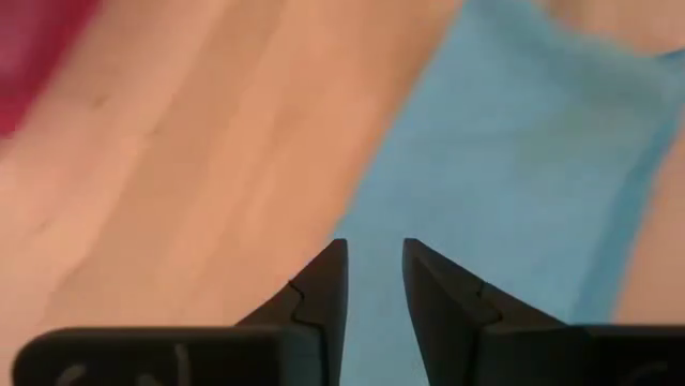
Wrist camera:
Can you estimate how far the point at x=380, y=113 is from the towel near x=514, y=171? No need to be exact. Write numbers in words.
Nine centimetres.

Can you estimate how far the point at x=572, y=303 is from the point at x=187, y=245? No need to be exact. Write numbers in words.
Twenty-one centimetres.

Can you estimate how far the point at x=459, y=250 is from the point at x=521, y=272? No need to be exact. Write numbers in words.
Three centimetres.

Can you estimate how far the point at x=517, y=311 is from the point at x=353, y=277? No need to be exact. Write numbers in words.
Thirteen centimetres.

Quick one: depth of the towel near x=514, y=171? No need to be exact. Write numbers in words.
Twenty-one centimetres.

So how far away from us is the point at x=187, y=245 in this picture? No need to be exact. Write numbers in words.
Twenty centimetres.

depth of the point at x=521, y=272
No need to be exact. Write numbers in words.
Nineteen centimetres.

